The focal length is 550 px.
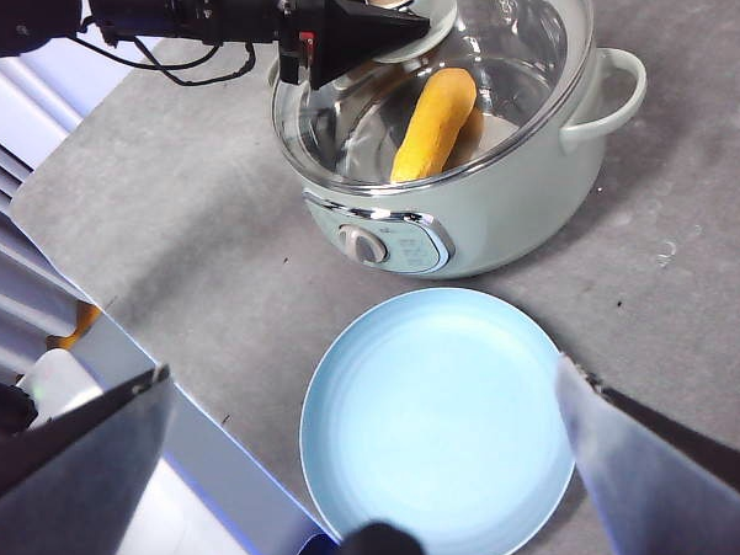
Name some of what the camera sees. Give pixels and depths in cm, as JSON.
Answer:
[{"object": "yellow corn", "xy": [435, 122], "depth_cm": 43.9}, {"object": "plate", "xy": [435, 421], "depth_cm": 40.7}, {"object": "steamer", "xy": [521, 212], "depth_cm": 38.0}]

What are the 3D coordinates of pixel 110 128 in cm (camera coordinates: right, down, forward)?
(-36.8, -21.1, 78.9)

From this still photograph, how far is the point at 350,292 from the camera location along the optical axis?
499 millimetres

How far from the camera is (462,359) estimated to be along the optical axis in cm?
42.2

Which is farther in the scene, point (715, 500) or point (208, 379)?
point (208, 379)

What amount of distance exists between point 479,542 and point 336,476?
112 millimetres

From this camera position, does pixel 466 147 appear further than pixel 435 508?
Yes

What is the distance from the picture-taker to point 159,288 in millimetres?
593

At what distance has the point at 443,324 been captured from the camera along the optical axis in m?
0.439

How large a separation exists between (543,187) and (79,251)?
21.95 inches

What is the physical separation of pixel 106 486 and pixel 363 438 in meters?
0.334

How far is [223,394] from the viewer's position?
1.630 ft

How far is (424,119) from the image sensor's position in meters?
0.442

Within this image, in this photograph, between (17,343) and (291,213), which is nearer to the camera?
(291,213)

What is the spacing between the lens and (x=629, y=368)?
37.9 cm

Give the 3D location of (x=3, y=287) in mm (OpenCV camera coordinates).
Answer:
(-1019, 27, 1551)

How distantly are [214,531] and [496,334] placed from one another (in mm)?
270

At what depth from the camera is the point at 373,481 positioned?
0.404 m
